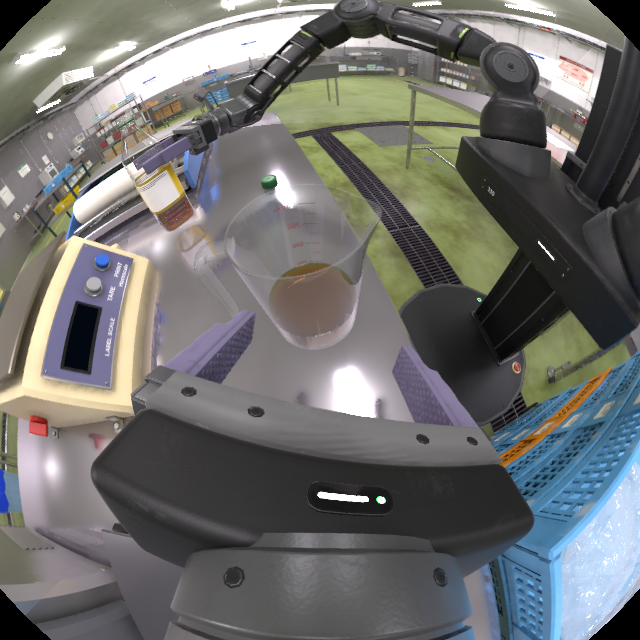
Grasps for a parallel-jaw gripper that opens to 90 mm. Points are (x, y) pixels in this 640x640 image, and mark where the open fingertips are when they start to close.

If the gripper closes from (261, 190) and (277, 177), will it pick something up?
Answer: Yes

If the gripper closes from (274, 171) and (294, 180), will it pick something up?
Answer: No

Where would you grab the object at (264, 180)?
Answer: [[256, 188], [282, 180]]

